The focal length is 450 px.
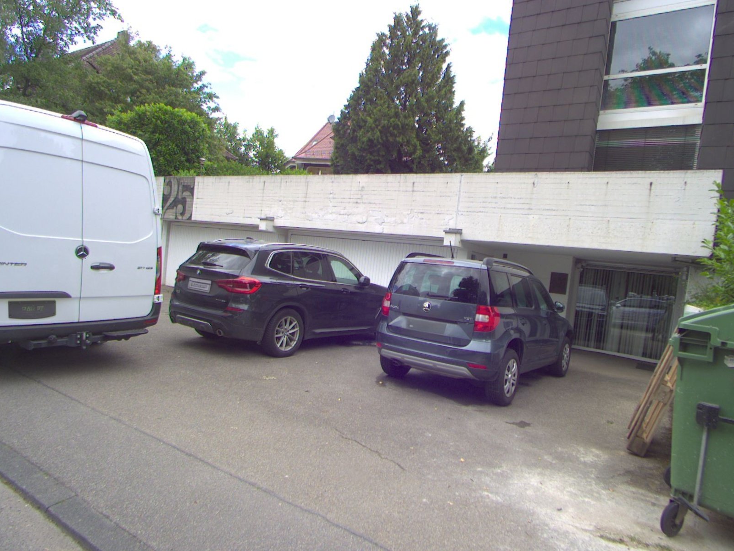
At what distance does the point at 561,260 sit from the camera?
10.2 meters

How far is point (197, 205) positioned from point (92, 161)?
9.38 metres

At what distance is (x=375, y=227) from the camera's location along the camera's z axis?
10.4 metres

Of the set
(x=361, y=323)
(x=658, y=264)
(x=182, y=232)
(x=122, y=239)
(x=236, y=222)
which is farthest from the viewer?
(x=182, y=232)

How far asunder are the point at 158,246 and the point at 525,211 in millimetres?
6318

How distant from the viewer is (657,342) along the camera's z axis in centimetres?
969

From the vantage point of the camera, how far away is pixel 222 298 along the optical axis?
631 cm

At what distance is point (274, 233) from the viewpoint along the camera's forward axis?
13.1m

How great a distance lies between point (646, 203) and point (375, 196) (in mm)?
5463

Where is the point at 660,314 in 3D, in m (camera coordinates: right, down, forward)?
(6.54, 0.83, 9.75)

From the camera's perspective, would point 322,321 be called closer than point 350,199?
Yes

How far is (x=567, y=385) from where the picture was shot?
22.0 feet

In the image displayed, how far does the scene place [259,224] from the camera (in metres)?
12.4

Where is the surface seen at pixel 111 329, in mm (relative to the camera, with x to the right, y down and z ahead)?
(-2805, 575, 5113)

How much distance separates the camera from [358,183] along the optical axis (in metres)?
10.8

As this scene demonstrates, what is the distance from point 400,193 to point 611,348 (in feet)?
19.6

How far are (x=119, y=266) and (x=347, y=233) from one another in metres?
6.60

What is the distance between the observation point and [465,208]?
30.2 feet

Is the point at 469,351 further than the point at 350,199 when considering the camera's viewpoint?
No

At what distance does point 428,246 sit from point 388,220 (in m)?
1.07

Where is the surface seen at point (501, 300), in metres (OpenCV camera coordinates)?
(1.50, 0.27, 4.99)

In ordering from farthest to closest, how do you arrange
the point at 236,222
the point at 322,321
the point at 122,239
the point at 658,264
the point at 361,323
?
the point at 236,222 → the point at 658,264 → the point at 361,323 → the point at 322,321 → the point at 122,239

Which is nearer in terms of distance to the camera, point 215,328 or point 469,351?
point 469,351
